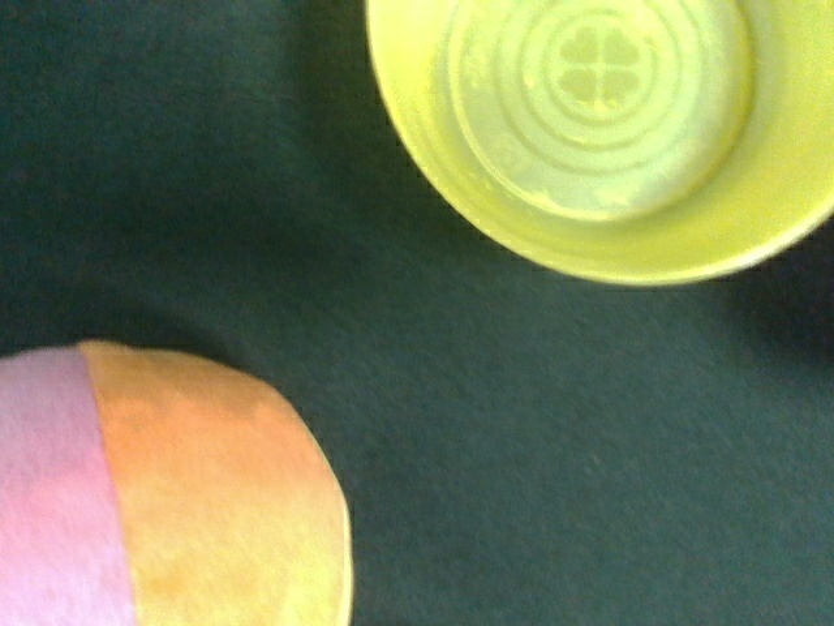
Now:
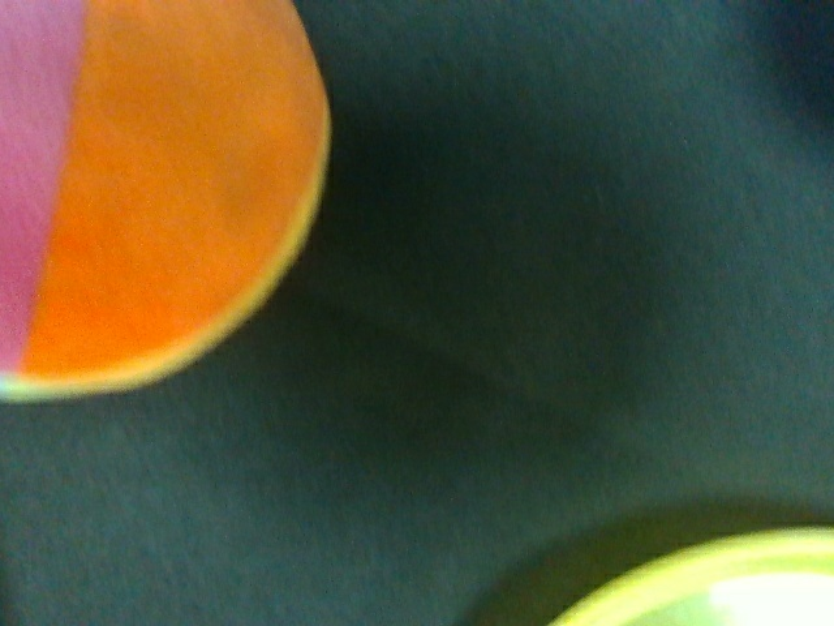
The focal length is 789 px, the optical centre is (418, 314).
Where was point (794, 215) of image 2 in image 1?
[791, 463]
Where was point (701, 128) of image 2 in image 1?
[690, 399]
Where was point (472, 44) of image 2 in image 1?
[465, 360]
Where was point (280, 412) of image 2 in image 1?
out of view
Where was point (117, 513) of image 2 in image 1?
out of view
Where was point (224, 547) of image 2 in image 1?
out of view
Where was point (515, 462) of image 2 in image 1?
out of view
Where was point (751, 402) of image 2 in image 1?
out of view
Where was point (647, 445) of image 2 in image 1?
out of view
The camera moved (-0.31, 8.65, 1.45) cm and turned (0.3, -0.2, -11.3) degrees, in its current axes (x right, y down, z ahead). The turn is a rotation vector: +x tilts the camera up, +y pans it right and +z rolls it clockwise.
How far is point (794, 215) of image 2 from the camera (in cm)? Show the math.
Match in image 1: (791, 463)
Lens distortion: small
Without the rotation = (791, 463) rotated by (-0.3, 0.2, 11.3) degrees = (758, 538)
Disparity in y = 538 − 215 = 323 px
Pixels from centre = 538 − 314 = 224 px
Depth = (focal length × move down − pixels from centre × move ahead) / disparity = (789 × 8.65 − 224 × 1.45) / 323 = (6824.85 − 324.8) / 323 = 6500.05 / 323 = 20.1 cm
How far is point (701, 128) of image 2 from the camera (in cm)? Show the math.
Match in image 1: (690, 399)
Lens distortion: small
Without the rotation = (690, 399) rotated by (-0.3, 0.2, 11.3) degrees = (671, 455)
Disparity in y = 455 − 128 = 327 px
Pixels from centre = 455 − 314 = 141 px
Depth = (focal length × move down − pixels from centre × move ahead) / disparity = (789 × 8.65 − 141 × 1.45) / 327 = (6824.85 − 204.45) / 327 = 6620.4 / 327 = 20.2 cm
